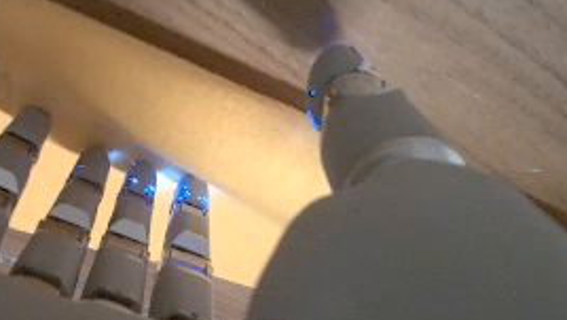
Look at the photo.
1. Now find how far the felt seen at (163, 132) is from the surface at (89, 32). Measure in centimeters. Format: JSON
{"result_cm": 3.6}
2. What's the z-distance of the felt seen at (163, 132) from the camera? Measure in centimeters. Format: JSON
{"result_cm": 14.5}
3. Camera-wise, the surface at (246, 236) or the surface at (314, 39), which is closer? Format: JSON
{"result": "surface at (314, 39)"}
